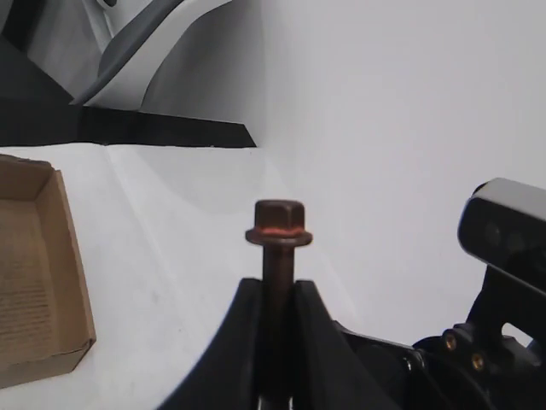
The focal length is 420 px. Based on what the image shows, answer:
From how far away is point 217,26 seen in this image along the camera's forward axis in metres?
0.649

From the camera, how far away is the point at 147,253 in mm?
399

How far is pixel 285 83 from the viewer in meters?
0.599

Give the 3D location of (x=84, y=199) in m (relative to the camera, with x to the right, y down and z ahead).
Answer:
(-0.175, 0.012, 0.392)

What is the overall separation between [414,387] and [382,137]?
41.0cm

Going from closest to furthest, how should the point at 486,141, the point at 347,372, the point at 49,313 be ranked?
the point at 347,372 → the point at 49,313 → the point at 486,141

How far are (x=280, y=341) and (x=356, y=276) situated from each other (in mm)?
465

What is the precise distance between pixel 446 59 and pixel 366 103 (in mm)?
106

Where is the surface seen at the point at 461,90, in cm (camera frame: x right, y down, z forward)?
(20.0, -10.2, 45.2)

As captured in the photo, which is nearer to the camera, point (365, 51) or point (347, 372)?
point (347, 372)

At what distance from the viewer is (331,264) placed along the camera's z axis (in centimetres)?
56.5

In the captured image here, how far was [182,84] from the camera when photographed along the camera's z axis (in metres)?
0.686

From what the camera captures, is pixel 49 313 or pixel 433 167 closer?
pixel 49 313

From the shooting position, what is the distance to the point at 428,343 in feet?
0.493

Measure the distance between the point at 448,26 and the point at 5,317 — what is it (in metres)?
0.478

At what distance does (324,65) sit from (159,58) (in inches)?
8.46

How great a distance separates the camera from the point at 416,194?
1.641 ft

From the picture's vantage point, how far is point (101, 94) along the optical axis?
48.1 cm

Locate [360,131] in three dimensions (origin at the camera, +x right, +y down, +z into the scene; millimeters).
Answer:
(111, -71, 539)

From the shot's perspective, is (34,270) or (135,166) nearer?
(34,270)

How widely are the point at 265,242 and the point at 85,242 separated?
31.1 cm

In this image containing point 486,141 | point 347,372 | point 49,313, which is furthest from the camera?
point 486,141

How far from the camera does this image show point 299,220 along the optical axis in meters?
0.103
